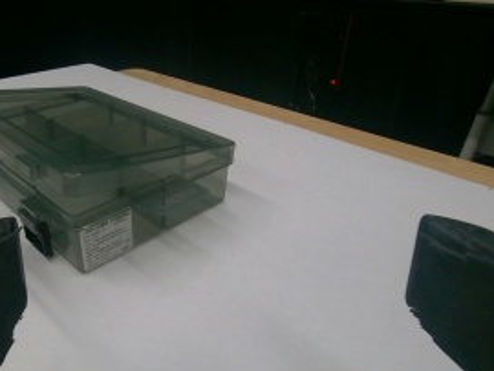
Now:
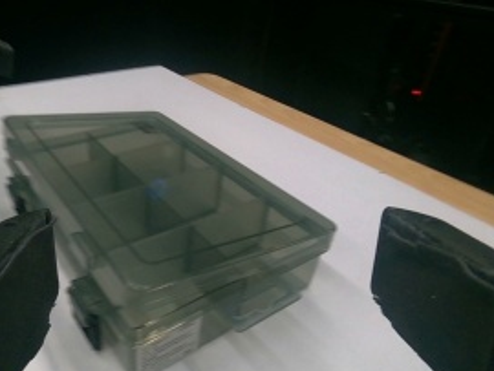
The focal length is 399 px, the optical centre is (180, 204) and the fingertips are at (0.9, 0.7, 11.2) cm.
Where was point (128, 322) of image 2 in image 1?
[69, 211]
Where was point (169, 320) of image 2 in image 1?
[104, 210]
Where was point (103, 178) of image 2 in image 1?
[43, 134]
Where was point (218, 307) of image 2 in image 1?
[144, 206]
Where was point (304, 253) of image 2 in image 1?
[212, 166]
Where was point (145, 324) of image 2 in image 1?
[83, 212]
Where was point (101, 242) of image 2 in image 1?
[41, 154]
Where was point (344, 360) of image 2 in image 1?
[253, 242]
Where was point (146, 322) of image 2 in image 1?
[84, 211]
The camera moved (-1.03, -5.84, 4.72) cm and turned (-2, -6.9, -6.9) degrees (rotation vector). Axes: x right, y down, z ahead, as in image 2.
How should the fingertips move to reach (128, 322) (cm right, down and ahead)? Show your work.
Match in image 1: (69, 211)
Lens distortion: small
Without the rotation = (69, 211) rotated by (2, 6.9, 6.9) degrees = (120, 187)
Disparity in y = 187 - 322 = -135 px
Pixels from centre = 187 - 204 = -17 px
Depth = (focal length * move down - pixels from centre * move ahead) / disparity = (399 * (-5.84) - (-17) * 4.72) / (-135) = (-2330.16 - (-80.24)) / (-135) = -2249.92 / (-135) = 16.7 cm
Right of the camera = (x - centre x) * depth / focal length = (128 - 180) * 16.7 / 399 = -2.2 cm
Down from the camera = (y - centre y) * depth / focal length = (322 - 204) * 16.7 / 399 = 4.9 cm
From the fingertips = (right, down, depth) - fingertips = (-2.2, 4.9, 16.7) - (0.9, 0.7, 11.2) = (-3.1, 4.2, 5.5) cm
Would closing now pinch that exact spot? no
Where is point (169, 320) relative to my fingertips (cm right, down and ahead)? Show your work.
Match in image 1: (104, 210)
Lens distortion: small
Without the rotation = (104, 210) rotated by (2, 6.9, 6.9) degrees = (153, 190)
Disparity in y = 190 - 320 = -130 px
Pixels from centre = 190 - 204 = -14 px
Depth = (focal length * move down - pixels from centre * move ahead) / disparity = (399 * (-5.84) - (-14) * 4.72) / (-130) = (-2330.16 - (-66.08)) / (-130) = -2264.08 / (-130) = 17.4 cm
Right of the camera = (x - centre x) * depth / focal length = (169 - 180) * 17.4 / 399 = -0.5 cm
Down from the camera = (y - centre y) * depth / focal length = (320 - 204) * 17.4 / 399 = 5.1 cm
From the fingertips = (right, down, depth) - fingertips = (-0.5, 5.1, 17.4) - (0.9, 0.7, 11.2) = (-1.4, 4.4, 6.2) cm
Would closing now pinch that exact spot? no
